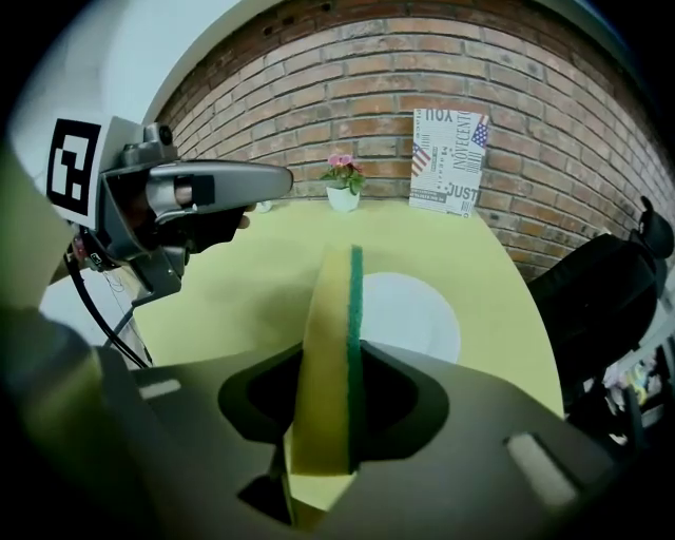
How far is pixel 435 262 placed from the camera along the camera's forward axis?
0.24m

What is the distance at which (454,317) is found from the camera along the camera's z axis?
0.15 metres

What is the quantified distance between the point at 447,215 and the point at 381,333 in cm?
36.4

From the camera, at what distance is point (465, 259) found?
0.23 m

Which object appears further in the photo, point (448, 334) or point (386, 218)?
point (386, 218)

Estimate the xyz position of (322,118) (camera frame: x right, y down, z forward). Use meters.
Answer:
(-0.048, -0.420, 0.361)

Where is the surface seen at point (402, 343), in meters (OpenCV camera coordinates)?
(0.068, 0.084, 0.154)

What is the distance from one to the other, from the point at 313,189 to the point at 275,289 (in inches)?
16.27

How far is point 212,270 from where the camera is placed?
30.8 centimetres

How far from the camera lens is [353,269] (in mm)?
119

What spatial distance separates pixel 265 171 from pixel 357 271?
99 millimetres

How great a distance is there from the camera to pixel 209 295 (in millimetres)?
248

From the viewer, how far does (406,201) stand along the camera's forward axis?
43.9 cm

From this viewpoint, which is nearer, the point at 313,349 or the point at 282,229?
the point at 313,349

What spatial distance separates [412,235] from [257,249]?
0.34 meters

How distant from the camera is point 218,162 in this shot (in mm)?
77

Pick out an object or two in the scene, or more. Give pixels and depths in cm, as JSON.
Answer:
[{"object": "plate", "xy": [413, 312], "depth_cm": 17.5}, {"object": "sponge", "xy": [328, 348], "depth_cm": 8.3}]

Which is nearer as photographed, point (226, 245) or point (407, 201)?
point (226, 245)
